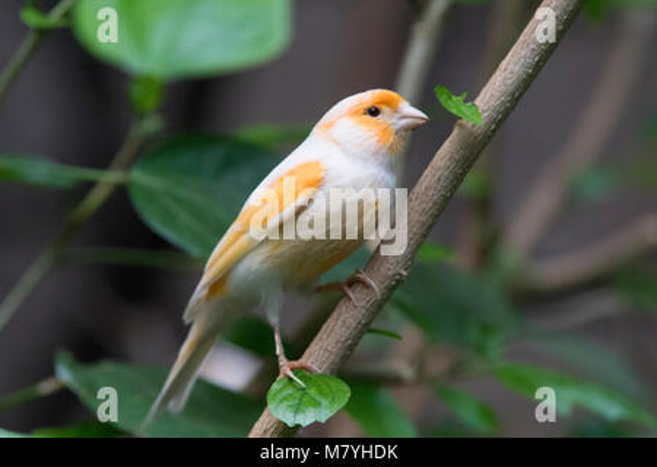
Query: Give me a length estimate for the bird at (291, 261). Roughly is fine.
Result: Estimated 12 centimetres.
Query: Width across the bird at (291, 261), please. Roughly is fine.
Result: I'd estimate 5 centimetres.
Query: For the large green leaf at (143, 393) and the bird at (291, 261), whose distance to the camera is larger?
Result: The large green leaf, by depth.
